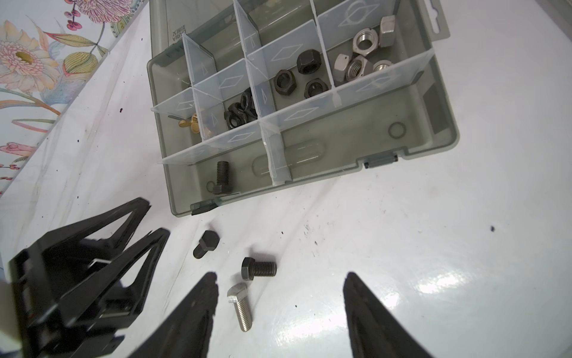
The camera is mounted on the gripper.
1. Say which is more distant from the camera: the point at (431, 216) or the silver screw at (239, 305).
The silver screw at (239, 305).
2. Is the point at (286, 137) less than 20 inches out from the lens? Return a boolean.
True
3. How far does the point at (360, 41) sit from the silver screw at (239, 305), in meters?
0.317 meters.
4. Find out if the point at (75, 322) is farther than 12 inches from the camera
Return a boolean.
False
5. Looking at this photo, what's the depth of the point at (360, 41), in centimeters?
20.8 centimeters.
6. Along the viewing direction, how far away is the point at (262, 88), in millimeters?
222 millimeters.
